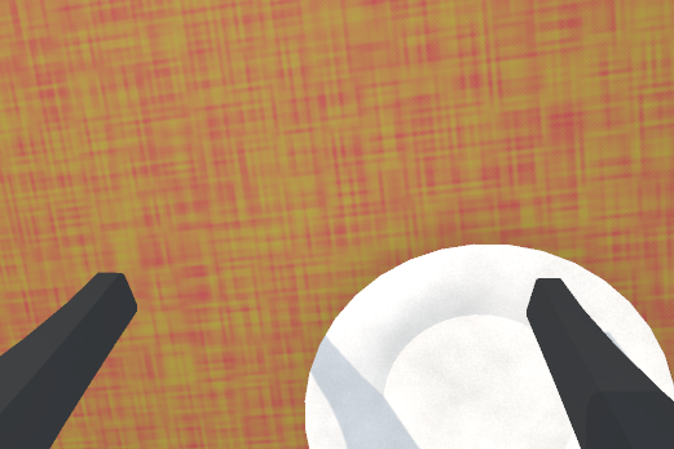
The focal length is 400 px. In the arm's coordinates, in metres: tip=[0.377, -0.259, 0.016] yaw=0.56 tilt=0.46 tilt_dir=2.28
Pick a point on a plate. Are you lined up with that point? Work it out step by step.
Plate: pixel (458, 356)
Spot straight below the gripper: (357, 243)
Error right in the picture ~ 0.046 m
Error up in the picture ~ -0.049 m
Picture right, in the arm's axes = (cos(yaw), sin(yaw)) = (cos(0.56), sin(0.56)) = (0.847, 0.531)
Picture up, in the arm's axes = (-sin(yaw), cos(yaw)) = (-0.531, 0.847)
Move = error right * picture right + error up * picture up = 0.046 * (0.847, 0.531) + (-0.049) * (-0.531, 0.847) = (0.065, -0.017) m
Goal = tip + move = (0.377, -0.259) + (0.065, -0.017) = (0.442, -0.276) m
Length of the move = sqrt(0.065**2 + (-0.017)**2) = 0.067 m
Lined up (within 0.02 m)? 0.067 >= 0.02, so no
